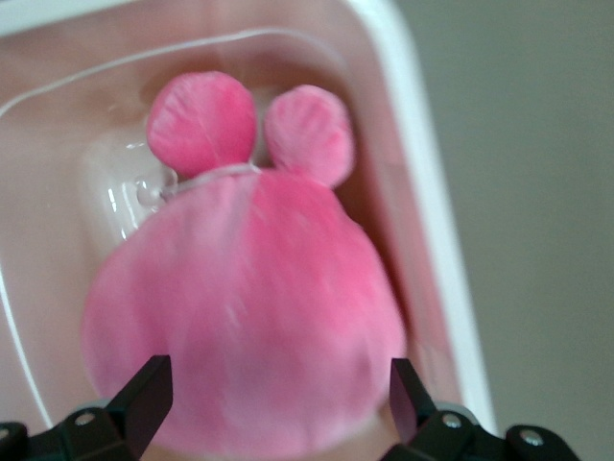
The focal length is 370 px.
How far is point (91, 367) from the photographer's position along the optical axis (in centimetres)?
17.3

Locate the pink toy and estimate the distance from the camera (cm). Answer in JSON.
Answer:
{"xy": [250, 316], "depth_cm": 16.5}

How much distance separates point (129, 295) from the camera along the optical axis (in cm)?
17.4

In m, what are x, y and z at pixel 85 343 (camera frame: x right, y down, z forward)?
(-0.107, 0.053, 0.175)

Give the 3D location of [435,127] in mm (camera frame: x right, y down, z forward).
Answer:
(98, -82, 289)

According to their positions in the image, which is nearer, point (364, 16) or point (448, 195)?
point (364, 16)

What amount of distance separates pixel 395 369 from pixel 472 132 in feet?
0.73

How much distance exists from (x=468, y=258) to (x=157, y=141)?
0.25 meters

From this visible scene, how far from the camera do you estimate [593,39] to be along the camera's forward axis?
0.28 m

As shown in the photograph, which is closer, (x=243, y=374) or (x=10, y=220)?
(x=243, y=374)

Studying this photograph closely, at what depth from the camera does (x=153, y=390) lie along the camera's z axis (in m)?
0.13

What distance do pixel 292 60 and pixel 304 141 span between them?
7.8cm

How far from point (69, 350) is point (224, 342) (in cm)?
12.4

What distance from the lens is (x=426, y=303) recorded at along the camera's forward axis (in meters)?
0.20

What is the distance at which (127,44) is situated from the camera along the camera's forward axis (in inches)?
8.94

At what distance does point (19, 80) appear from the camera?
0.22m

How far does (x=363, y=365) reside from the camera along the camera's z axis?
170mm

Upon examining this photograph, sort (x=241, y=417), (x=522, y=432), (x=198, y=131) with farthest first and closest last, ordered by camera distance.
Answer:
(x=198, y=131)
(x=241, y=417)
(x=522, y=432)
